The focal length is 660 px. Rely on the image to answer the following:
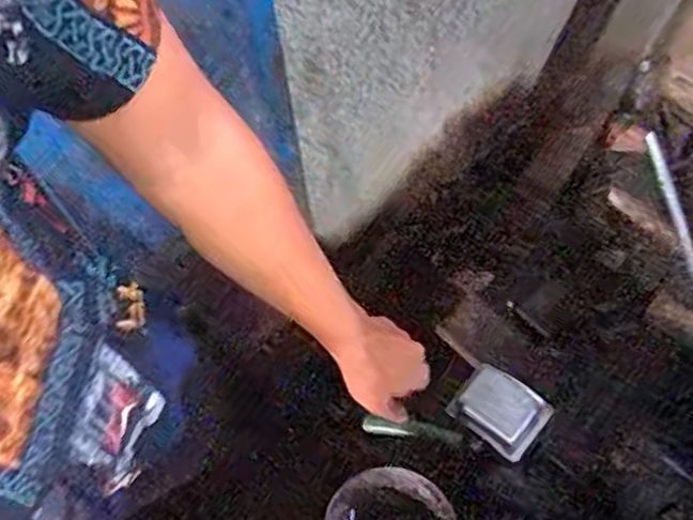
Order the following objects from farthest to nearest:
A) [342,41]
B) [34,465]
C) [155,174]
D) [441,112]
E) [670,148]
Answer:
1. [670,148]
2. [441,112]
3. [342,41]
4. [155,174]
5. [34,465]

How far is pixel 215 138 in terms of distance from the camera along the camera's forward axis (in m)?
0.396

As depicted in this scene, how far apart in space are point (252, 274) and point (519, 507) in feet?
1.157

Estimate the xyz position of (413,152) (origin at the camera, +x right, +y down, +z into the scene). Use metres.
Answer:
(0.137, -0.221, 1.360)

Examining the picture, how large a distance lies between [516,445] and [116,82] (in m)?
0.506

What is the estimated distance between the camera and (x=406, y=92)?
1166 mm

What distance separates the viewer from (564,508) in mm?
614

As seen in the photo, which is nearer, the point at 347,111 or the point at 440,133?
the point at 347,111

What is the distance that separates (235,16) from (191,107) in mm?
419

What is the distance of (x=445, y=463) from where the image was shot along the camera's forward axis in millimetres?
657

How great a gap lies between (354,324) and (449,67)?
2.624 feet

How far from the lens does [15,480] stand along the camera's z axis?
333 millimetres

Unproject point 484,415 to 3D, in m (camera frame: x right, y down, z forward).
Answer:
(0.140, 0.157, 0.668)

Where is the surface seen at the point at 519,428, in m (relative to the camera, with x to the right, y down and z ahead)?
(0.170, 0.166, 0.653)

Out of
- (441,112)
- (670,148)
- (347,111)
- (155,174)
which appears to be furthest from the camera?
(670,148)

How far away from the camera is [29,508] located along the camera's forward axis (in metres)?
0.346

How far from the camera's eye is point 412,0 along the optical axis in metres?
1.006

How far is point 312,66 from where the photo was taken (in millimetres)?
975

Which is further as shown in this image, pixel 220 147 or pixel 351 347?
pixel 351 347

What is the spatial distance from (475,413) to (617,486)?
5.71 inches

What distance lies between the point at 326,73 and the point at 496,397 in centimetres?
57.0

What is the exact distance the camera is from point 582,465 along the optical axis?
2.130 feet

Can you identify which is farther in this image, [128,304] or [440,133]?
[440,133]
